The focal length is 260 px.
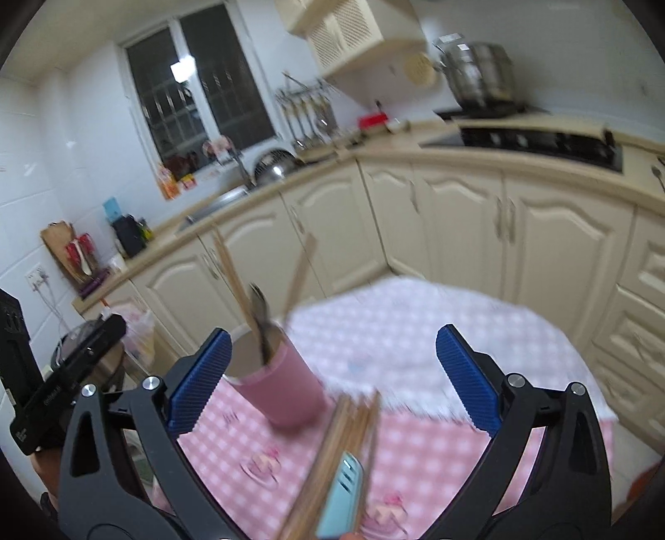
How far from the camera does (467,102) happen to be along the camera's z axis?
72.8 centimetres

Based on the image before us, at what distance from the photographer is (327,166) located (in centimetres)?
119.3

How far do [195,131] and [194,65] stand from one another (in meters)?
0.511

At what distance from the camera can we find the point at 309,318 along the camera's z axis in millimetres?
411

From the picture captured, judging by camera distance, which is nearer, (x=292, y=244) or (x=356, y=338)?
(x=356, y=338)

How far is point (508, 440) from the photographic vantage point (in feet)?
0.130

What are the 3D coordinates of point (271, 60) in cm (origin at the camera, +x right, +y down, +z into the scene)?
(-43.3, -132.9, 133.0)

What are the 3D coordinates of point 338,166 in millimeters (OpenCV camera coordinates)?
(19, -440, 1214)

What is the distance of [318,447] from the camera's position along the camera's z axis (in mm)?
219

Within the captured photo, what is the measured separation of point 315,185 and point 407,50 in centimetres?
99.4

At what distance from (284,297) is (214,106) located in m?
1.336

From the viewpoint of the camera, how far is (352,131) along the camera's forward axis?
5.116 feet

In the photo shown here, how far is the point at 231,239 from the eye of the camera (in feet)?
3.619

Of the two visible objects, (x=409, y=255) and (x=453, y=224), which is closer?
(x=453, y=224)

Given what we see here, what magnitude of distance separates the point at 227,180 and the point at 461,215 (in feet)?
4.537

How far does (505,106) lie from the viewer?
616 mm

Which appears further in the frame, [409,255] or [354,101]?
[354,101]
